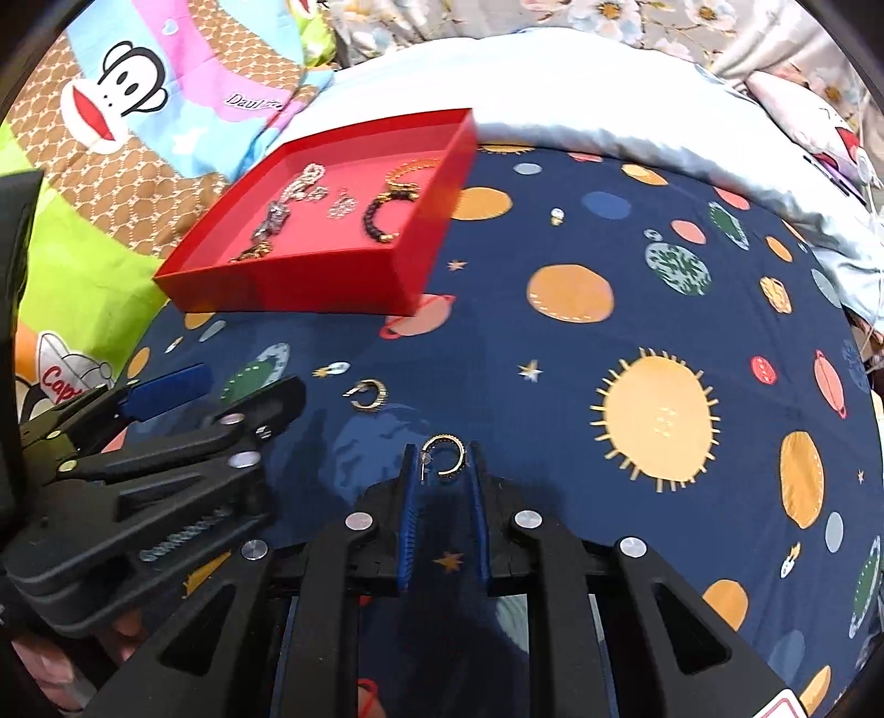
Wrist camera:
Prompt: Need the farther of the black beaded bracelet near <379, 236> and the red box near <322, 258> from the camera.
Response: the black beaded bracelet

